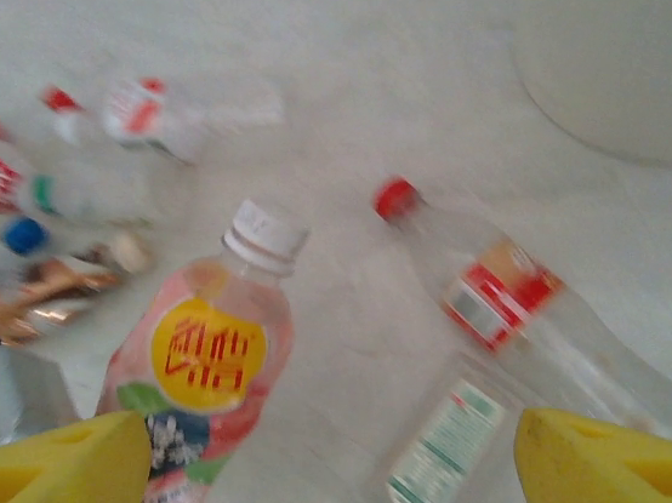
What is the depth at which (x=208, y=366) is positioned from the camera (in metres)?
0.176

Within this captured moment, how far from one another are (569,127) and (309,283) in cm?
22.2

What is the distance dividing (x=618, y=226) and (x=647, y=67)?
0.400 feet

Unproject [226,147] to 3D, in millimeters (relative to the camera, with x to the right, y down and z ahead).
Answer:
(-98, -93, 423)

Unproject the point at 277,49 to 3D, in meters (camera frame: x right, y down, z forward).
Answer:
(-0.055, -0.189, 0.443)

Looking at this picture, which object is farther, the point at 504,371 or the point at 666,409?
the point at 504,371

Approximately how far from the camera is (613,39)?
359 millimetres

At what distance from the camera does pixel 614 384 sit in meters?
0.252

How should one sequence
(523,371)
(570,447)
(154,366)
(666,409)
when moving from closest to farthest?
(570,447)
(154,366)
(666,409)
(523,371)

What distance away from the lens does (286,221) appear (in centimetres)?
18.7

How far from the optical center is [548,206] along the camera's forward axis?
1.114ft

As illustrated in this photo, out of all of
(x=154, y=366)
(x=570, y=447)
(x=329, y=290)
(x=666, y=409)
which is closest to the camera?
(x=570, y=447)

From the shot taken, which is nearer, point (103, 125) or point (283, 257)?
point (283, 257)

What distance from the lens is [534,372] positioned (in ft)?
0.981

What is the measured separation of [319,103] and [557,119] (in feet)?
0.621

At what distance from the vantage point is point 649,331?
11.86 inches

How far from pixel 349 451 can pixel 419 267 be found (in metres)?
0.136

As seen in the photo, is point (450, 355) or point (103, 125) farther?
point (103, 125)

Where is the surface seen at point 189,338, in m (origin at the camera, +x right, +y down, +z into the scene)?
(-0.054, 0.032, 0.175)

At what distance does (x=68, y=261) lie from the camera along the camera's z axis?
0.380m

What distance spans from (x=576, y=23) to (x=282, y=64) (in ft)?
0.801

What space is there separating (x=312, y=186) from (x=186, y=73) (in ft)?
0.622

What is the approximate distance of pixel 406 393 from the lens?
1.067ft
